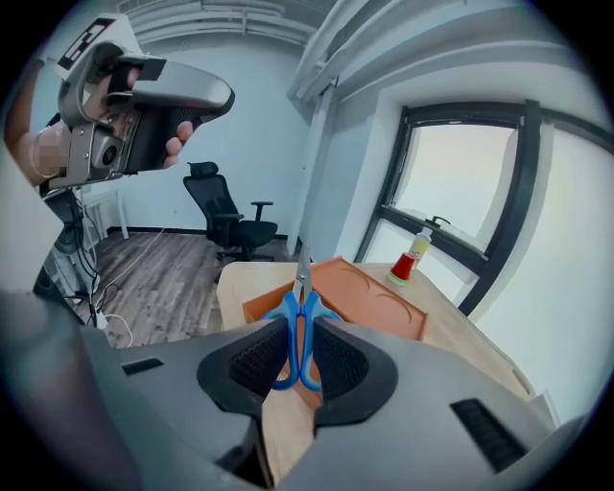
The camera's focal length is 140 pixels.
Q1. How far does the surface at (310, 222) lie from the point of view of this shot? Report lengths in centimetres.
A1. 183 centimetres

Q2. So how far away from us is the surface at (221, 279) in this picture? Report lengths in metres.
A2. 0.32 metres

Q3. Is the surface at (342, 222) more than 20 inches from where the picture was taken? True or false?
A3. true

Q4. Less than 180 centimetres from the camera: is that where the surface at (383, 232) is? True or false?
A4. true

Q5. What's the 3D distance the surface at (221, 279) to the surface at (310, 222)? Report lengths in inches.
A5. 62 inches

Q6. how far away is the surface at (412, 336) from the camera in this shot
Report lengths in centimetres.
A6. 19 centimetres

